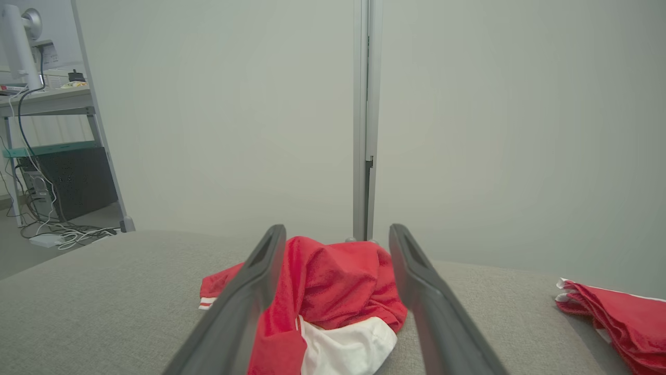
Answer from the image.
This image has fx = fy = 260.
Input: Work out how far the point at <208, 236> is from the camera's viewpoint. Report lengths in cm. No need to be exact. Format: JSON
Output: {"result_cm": 56}
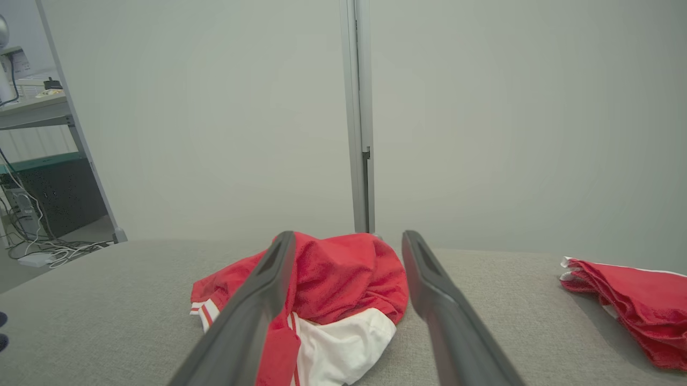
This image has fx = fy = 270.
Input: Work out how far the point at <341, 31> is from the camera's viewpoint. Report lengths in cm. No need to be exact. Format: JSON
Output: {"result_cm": 64}
